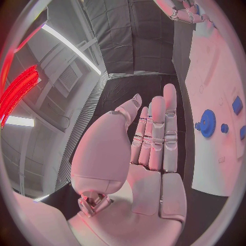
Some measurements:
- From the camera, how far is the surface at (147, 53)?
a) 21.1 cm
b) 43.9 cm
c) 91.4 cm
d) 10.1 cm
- c) 91.4 cm
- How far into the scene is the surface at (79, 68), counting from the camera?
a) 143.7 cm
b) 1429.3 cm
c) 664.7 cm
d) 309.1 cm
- a) 143.7 cm
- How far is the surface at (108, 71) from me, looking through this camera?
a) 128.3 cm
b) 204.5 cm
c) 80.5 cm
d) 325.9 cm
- a) 128.3 cm
